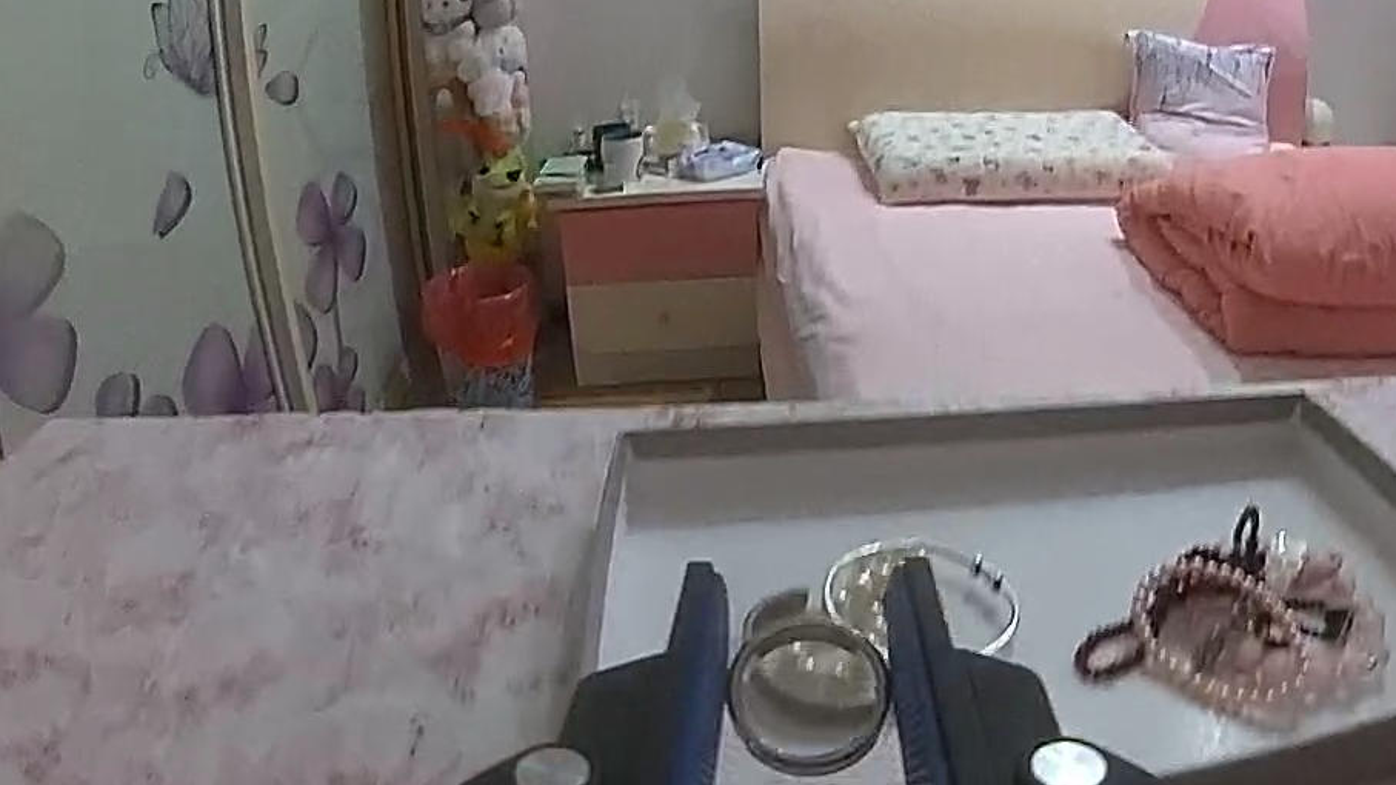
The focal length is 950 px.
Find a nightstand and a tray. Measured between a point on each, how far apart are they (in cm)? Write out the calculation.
Nightstand: at (662, 263), depth: about 203.7 cm
Tray: at (1073, 499), depth: about 39.8 cm
Gap across the image: about 51.1 cm
Depth gap = 203.7 - 39.8 = 163.9 cm
Total distance = sqrt(gap across the image^2 + depth gap^2) = sqrt(51.1^2 + 163.9^2) = 171.7 cm
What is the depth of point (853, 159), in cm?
218.3
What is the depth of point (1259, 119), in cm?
219.0
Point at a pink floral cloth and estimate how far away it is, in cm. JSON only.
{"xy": [159, 638], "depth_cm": 29.8}
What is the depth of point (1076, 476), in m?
0.407
